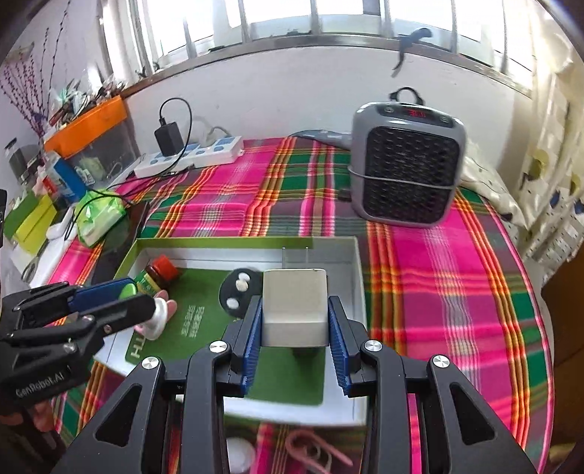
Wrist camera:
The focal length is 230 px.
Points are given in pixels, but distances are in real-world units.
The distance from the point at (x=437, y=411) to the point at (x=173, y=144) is 510 millimetres.
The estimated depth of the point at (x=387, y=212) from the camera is 222 millimetres.
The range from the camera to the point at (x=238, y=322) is 93 millimetres.
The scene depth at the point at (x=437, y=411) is 43 millimetres.
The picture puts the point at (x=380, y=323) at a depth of 168 millimetres.
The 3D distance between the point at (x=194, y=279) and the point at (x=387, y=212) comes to 209 millimetres.
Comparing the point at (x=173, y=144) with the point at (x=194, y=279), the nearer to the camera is the point at (x=194, y=279).
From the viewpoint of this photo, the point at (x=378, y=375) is 60 millimetres away.
